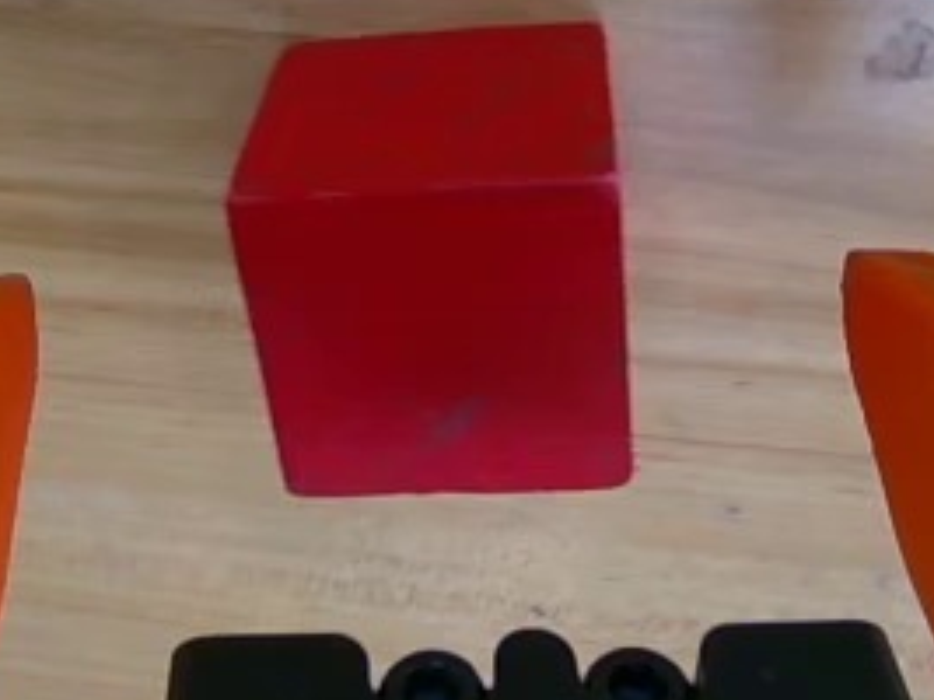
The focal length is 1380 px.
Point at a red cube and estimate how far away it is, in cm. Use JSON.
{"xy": [425, 229], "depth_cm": 13.7}
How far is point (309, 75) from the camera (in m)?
0.164
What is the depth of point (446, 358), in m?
0.145
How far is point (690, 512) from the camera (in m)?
0.206
